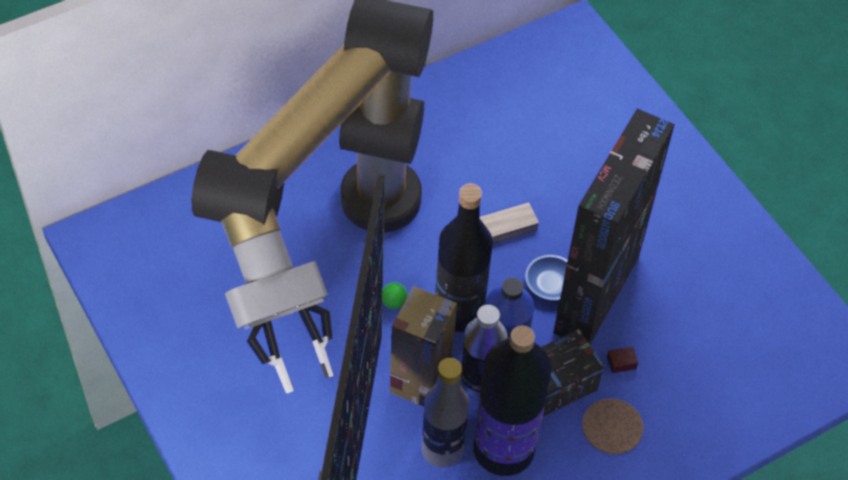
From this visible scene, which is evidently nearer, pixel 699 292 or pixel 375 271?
pixel 375 271

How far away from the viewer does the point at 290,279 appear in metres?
2.11

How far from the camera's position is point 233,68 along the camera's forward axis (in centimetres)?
231.5

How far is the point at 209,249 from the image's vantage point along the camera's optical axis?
234.1cm

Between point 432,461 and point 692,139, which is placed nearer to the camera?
point 432,461

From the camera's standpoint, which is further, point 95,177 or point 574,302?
point 95,177

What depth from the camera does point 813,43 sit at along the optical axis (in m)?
3.53

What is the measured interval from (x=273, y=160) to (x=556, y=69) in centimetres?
66.6

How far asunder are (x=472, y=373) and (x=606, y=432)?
21.1cm

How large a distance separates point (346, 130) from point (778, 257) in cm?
70.6

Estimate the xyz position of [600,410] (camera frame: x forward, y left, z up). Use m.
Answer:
(2.201, -0.255, -0.246)

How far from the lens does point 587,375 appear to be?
2161 millimetres

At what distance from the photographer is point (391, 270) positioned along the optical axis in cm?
233.1

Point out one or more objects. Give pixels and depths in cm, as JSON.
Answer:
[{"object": "ball", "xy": [394, 295], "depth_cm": 226.1}, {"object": "bottle", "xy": [465, 258], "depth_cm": 211.5}]

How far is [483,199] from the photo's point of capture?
2412mm

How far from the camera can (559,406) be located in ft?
7.21

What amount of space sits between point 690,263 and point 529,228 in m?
0.25

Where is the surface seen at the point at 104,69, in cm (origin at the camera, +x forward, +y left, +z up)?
(216.7, 45.4, 24.2)
